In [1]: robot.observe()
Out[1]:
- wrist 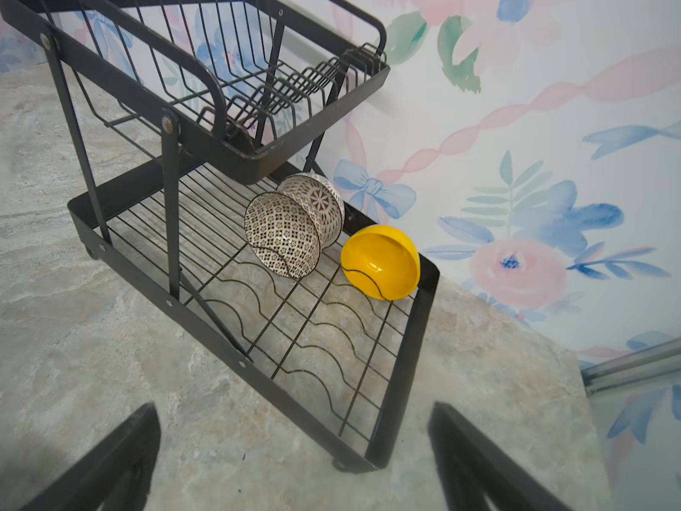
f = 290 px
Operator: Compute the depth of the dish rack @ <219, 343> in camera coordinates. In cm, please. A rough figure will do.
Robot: Approximately 27 centimeters.
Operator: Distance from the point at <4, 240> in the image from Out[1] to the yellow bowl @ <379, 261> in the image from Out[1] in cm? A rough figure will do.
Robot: approx 48 centimeters
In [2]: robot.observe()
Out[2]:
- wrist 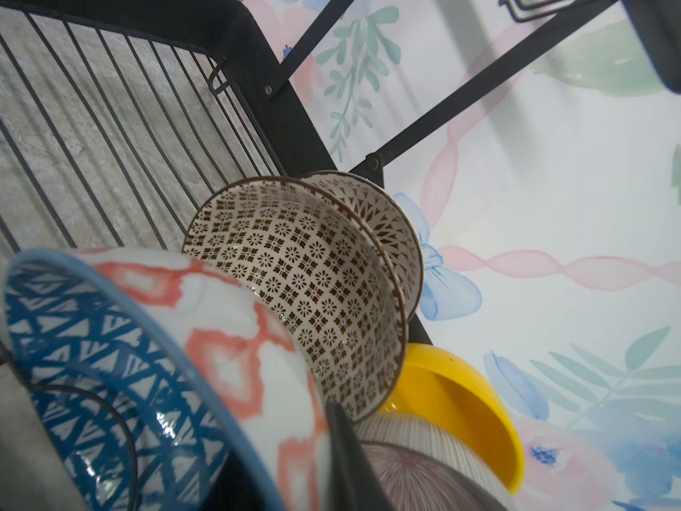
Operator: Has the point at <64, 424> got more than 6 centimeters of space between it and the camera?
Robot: Yes.
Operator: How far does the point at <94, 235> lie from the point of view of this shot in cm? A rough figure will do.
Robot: 13 centimeters from the camera.
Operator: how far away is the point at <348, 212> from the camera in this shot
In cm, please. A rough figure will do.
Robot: Estimated at 12 centimeters.
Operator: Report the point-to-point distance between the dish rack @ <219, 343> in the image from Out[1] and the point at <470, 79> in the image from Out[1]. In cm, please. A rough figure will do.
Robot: About 42 centimeters apart.
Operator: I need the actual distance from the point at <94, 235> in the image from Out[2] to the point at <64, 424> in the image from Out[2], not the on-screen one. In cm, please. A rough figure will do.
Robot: Just about 8 centimeters.
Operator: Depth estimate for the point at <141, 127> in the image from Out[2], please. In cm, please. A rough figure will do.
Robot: Its depth is about 18 centimeters.
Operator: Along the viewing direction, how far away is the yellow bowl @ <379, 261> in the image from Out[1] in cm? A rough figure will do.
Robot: The depth is 44 centimeters.
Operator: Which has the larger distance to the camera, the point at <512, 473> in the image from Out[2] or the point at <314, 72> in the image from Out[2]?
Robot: The point at <314, 72> in the image from Out[2], I'd say.
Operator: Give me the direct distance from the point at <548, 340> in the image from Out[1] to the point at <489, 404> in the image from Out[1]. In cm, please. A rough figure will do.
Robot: Just about 22 centimeters.
